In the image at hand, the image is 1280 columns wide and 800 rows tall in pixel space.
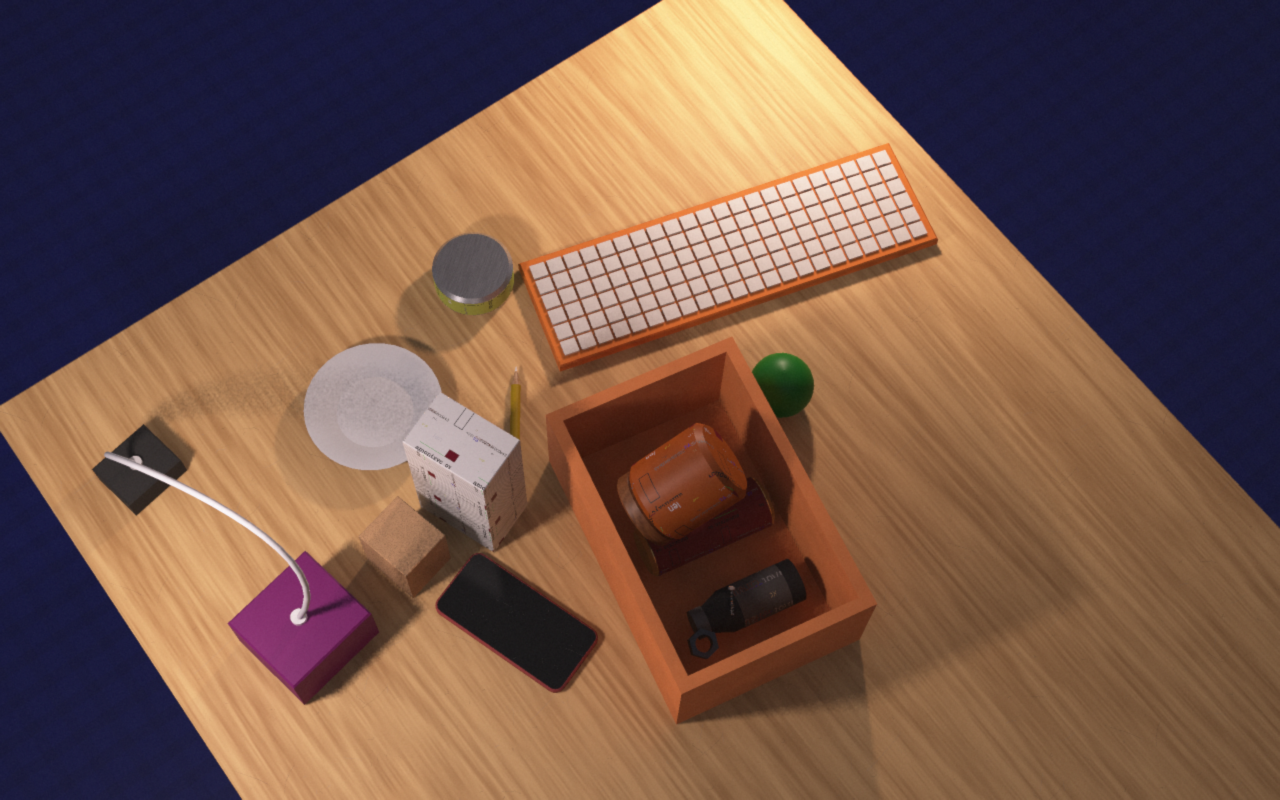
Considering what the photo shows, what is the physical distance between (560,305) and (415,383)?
0.173m

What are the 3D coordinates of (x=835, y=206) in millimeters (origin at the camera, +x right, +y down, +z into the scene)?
(212, -210, 1882)

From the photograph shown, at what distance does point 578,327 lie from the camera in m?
1.818

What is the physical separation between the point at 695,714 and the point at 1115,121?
5.575 feet

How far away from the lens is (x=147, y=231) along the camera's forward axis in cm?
285.2

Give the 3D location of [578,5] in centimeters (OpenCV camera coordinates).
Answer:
(-10.8, -69.2, 304.8)

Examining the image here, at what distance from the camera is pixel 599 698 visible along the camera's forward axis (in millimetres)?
1678

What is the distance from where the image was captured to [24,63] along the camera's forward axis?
9.767 ft

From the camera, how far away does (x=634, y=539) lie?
5.653 ft

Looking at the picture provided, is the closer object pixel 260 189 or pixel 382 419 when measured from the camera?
pixel 382 419

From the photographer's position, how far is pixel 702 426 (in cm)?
163.4

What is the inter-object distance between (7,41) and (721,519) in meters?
1.895

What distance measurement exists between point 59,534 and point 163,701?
0.316 metres

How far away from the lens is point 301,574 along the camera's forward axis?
1.520 metres

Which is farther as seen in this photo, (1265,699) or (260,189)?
(260,189)

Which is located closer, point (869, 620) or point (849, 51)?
point (869, 620)

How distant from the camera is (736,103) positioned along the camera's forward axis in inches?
76.86
